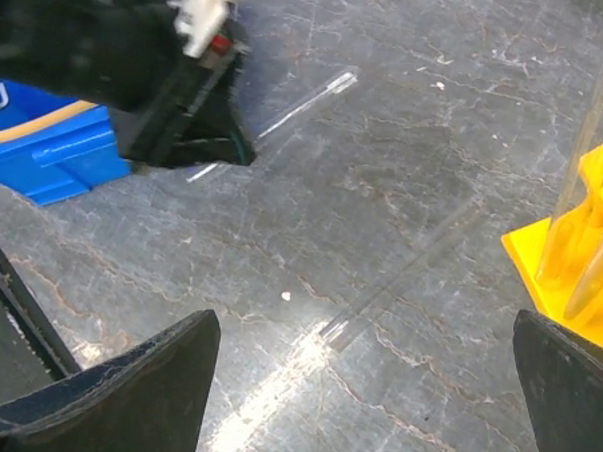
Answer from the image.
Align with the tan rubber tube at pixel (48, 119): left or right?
Left.
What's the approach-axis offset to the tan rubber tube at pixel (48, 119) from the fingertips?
0.215 m.
